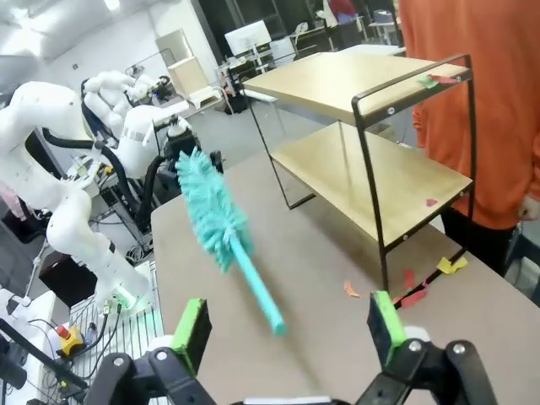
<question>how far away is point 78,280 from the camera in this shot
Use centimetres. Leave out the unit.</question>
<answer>201.5</answer>
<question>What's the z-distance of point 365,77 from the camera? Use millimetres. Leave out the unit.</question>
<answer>376</answer>
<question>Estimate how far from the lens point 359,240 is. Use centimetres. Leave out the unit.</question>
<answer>61.8</answer>
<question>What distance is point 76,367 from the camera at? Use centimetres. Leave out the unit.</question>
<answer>74.5</answer>
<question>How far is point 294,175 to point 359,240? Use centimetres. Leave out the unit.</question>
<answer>19.4</answer>
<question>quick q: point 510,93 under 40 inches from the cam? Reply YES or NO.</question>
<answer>YES</answer>
